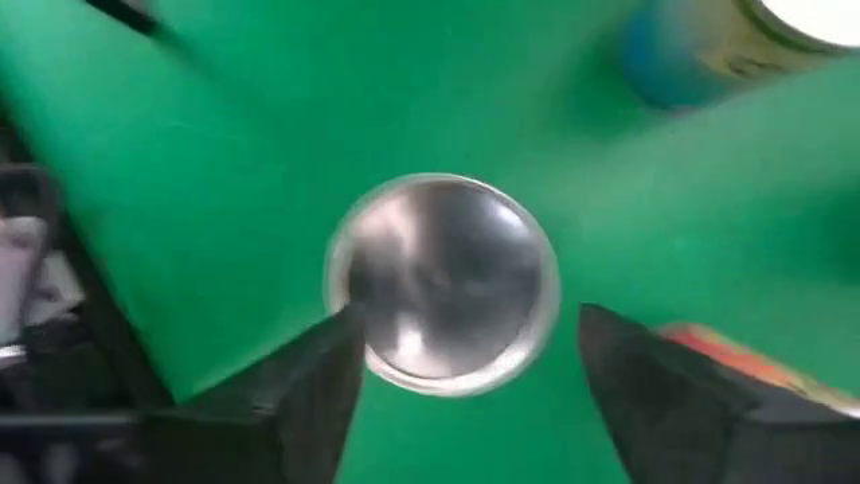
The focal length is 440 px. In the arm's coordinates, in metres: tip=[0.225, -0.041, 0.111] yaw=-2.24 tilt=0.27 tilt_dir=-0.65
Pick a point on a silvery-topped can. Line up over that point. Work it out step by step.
Silvery-topped can: at (706, 47)
Going straight down, the gripper lands at: (456, 265)
Gap right in the image ~ 0.091 m
Gap up in the image ~ 0.087 m
Image right, in the arm's axes = (cos(yaw), sin(yaw)) = (cos(-2.24), sin(-2.24)) = (-0.620, -0.784)
Image up, in the arm's axes = (-sin(yaw), cos(yaw)) = (0.784, -0.620)
Move = gap right * image right + gap up * image up = 0.091 * (-0.620, -0.784) + 0.087 * (0.784, -0.620) = (0.012, -0.125) m
Goal = tip + move = (0.225, -0.041) + (0.012, -0.125) = (0.237, -0.166) m
Length of the move = sqrt(0.012**2 + (-0.125)**2) = 0.126 m
Already lined up (within 0.02 m)? 0.126 >= 0.02, so no
